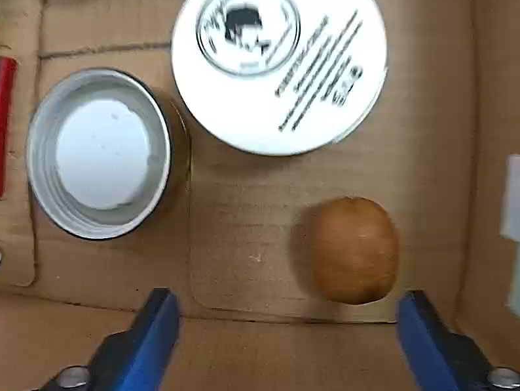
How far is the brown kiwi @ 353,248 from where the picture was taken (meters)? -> 0.136 meters
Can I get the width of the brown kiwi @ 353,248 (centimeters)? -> 3.2 centimeters
